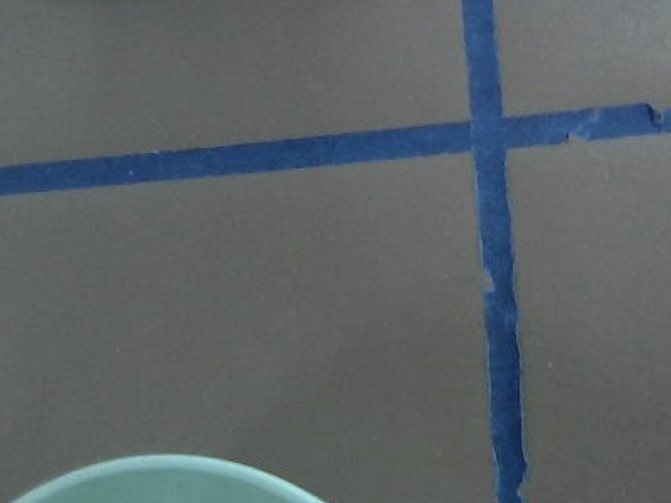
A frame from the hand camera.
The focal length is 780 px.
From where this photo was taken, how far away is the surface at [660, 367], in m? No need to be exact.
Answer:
0.21
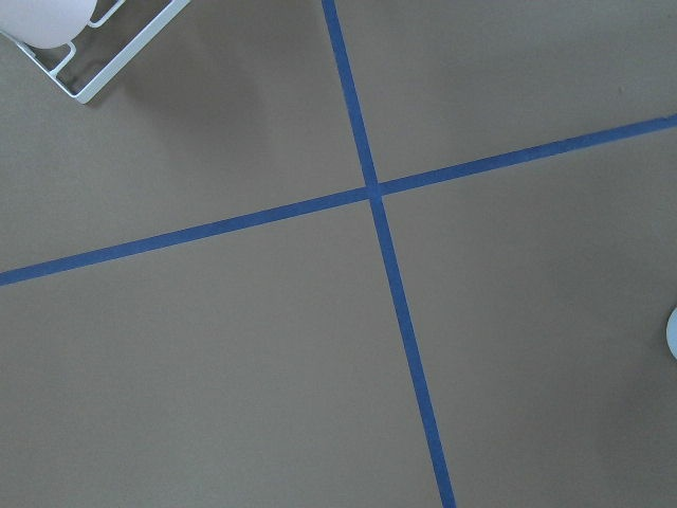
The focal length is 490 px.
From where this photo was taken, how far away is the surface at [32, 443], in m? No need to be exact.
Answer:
0.38
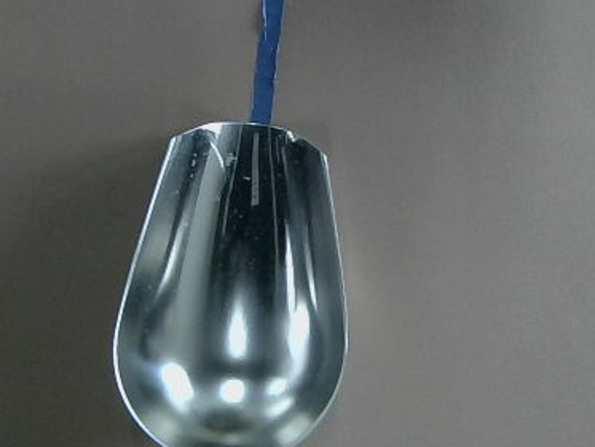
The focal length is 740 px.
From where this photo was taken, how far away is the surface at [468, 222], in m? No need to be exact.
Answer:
0.35
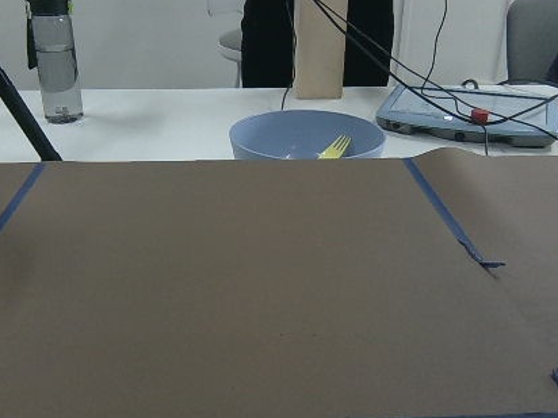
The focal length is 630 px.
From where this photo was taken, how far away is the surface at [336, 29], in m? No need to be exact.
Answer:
1.22
